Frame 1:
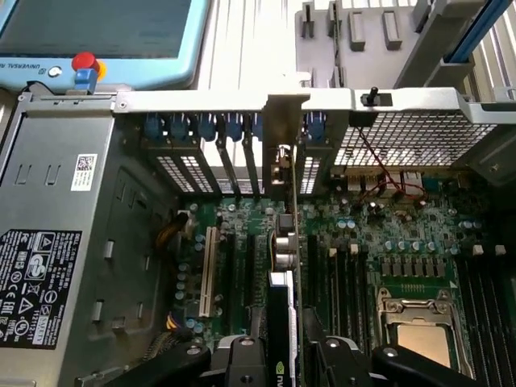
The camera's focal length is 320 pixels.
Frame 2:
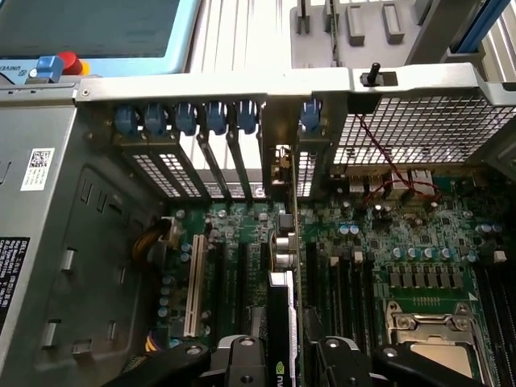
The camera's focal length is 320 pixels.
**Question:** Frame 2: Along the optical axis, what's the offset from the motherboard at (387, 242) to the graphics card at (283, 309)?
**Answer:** approx. -182 millimetres

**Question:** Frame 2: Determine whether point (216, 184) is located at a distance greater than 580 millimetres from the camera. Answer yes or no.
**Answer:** no

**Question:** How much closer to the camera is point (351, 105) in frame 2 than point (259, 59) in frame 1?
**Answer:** 244 millimetres

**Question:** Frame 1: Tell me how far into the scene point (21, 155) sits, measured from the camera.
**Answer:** approx. 209 millimetres

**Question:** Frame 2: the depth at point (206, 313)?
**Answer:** approx. 271 millimetres

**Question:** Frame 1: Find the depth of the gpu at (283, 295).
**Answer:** approx. 108 millimetres

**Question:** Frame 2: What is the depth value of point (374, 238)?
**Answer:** approx. 290 millimetres

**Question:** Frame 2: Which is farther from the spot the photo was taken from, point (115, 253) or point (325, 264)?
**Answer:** point (325, 264)

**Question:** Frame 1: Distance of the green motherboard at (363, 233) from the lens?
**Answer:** approx. 324 millimetres

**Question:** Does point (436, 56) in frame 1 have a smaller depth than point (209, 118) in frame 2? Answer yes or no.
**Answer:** no

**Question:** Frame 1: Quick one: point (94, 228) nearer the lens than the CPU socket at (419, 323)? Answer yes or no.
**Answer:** yes

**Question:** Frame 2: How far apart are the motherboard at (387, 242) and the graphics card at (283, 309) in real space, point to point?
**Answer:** approx. 212 millimetres

